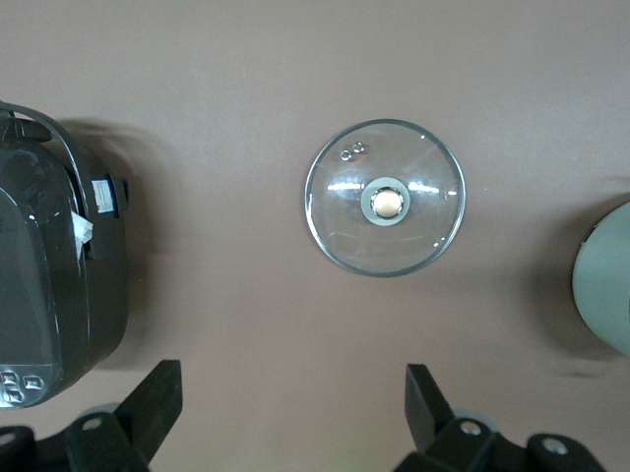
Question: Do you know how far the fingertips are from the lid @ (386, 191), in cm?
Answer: 40.2 centimeters away.

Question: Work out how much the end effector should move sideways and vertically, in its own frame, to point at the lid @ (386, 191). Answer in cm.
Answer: Shift 10.4 centimeters to the right and 9.8 centimeters up.

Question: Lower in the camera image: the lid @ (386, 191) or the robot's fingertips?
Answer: In the camera image, the robot's fingertips appear lower than the lid @ (386, 191).

